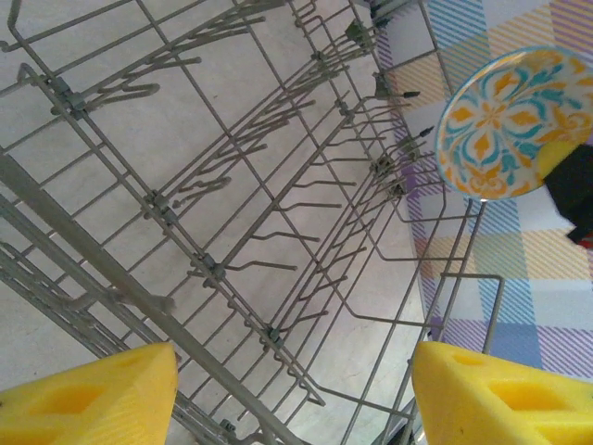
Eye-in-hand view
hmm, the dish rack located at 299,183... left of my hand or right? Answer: right
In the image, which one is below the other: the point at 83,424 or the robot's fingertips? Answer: the point at 83,424
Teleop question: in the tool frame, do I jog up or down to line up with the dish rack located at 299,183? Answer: down
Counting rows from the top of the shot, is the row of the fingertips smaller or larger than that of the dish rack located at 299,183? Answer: larger
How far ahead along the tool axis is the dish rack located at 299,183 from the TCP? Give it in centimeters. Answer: approx. 39.9cm
